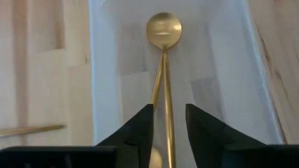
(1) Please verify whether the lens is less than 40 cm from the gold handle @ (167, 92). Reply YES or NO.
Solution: YES
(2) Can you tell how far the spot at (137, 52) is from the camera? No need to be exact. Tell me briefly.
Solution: 19 cm.
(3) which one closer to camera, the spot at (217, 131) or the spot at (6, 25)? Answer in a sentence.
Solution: The spot at (217, 131) sits closer.
